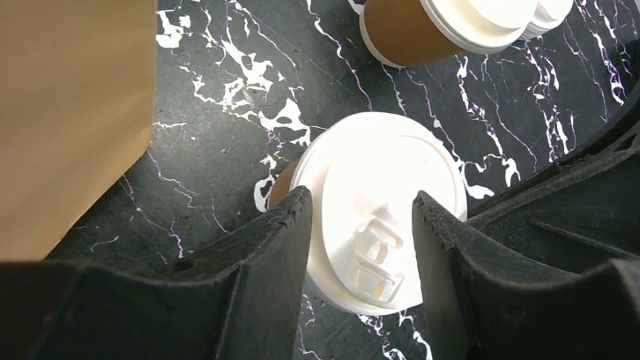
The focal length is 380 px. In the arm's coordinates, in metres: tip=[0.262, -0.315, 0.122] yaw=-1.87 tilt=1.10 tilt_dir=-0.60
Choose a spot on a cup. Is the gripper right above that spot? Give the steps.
Cup: pixel (450, 6)
Spot straight below the gripper: (360, 197)
Gap right in the picture ≈ 0.058 m
Gap up in the picture ≈ 0.101 m
Picture right, in the arm's axes = (cos(yaw), sin(yaw)) = (cos(-1.87), sin(-1.87)) = (-0.295, -0.956)
Picture up, in the arm's axes = (-sin(yaw), cos(yaw)) = (0.956, -0.295)
Move = gap right × picture right + gap up × picture up = 0.058 × (-0.295, -0.956) + 0.101 × (0.956, -0.295) = (0.079, -0.085) m
Goal = tip + move = (0.262, -0.315) + (0.079, -0.085) = (0.341, -0.400) m
Length of the move = √(0.079² + (-0.085)²) = 0.116 m
Lined up (within 0.02 m)? 0.116 ≥ 0.02, so no
